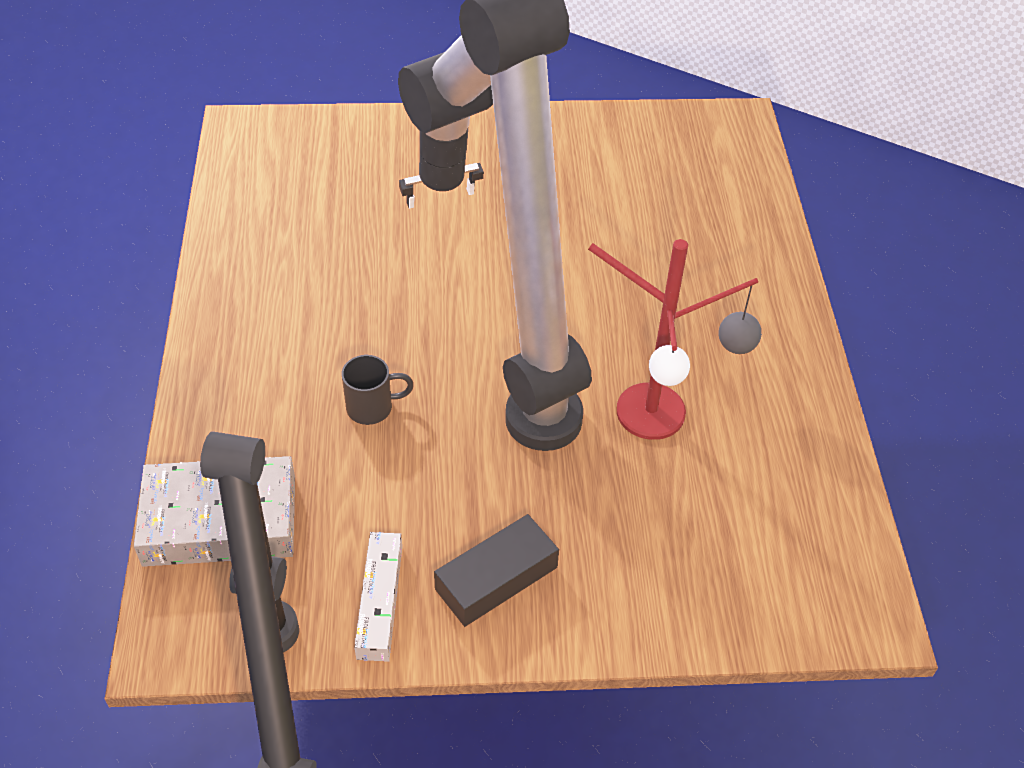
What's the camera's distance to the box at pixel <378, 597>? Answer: 1.70 m
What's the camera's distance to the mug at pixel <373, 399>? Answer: 1.89 m
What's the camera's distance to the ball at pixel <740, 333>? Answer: 1.88 m
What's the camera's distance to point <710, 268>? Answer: 2.18 m
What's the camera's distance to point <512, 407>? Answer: 1.92 m
